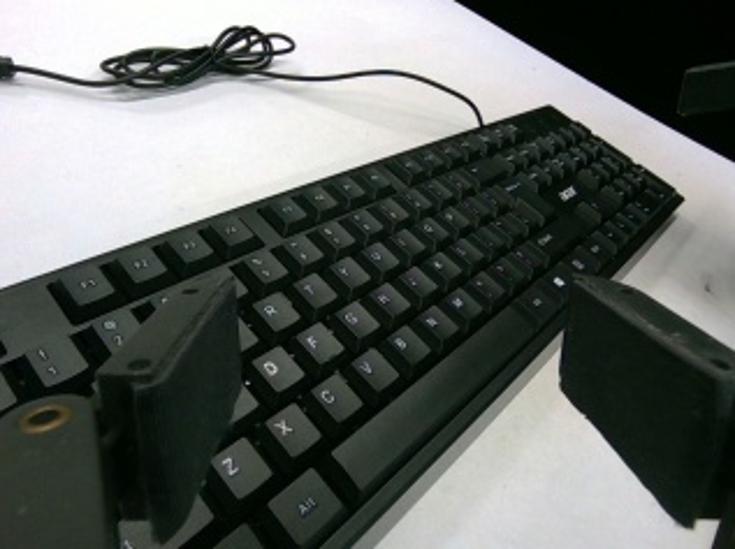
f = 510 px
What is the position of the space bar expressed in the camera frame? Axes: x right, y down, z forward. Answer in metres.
(0.005, 0.056, 0.158)
